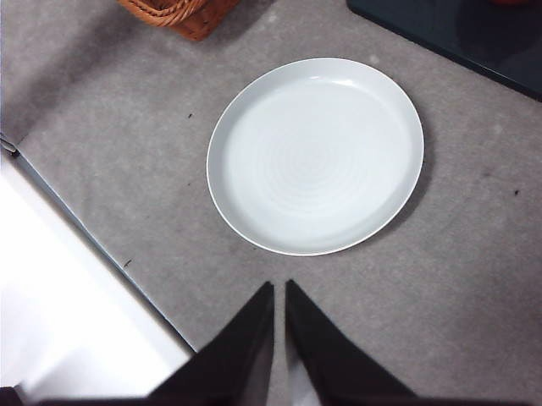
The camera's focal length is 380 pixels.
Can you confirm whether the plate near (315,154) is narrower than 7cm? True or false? false
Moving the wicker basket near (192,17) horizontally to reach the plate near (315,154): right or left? right
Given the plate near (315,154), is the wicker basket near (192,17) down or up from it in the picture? up
